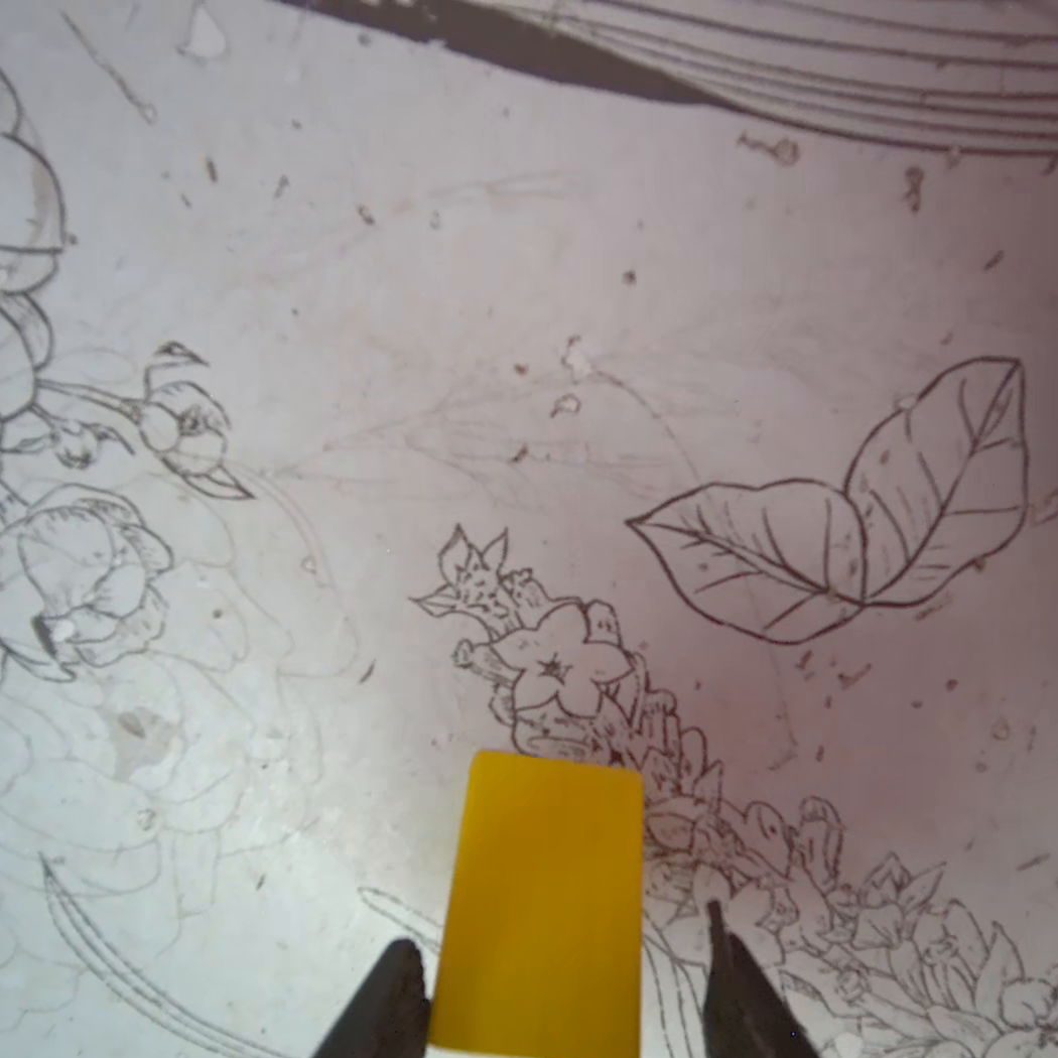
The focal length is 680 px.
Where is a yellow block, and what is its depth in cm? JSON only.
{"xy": [536, 993], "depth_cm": 9.2}
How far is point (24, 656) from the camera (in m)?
0.115
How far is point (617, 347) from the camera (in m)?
0.109
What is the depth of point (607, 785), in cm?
10.5
